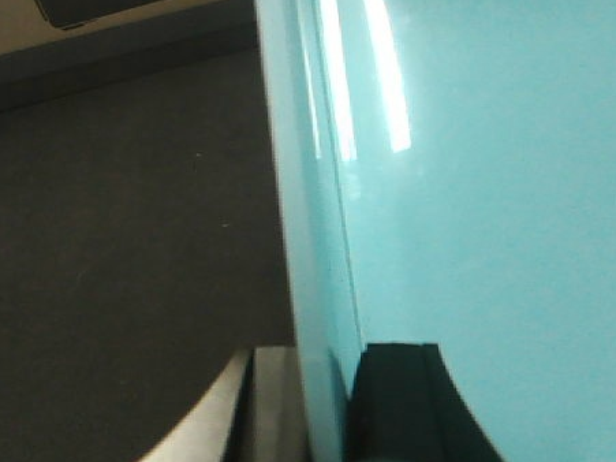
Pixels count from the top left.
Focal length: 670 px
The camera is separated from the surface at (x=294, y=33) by 0.129 metres.
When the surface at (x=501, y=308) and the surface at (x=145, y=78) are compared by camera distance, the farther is the surface at (x=145, y=78).
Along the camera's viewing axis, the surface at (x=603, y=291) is 0.176 metres out.
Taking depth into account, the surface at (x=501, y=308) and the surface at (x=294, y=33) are 0.092 metres apart.
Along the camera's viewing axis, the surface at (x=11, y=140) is 0.846 metres out.
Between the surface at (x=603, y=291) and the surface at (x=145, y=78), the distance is 0.779 metres.
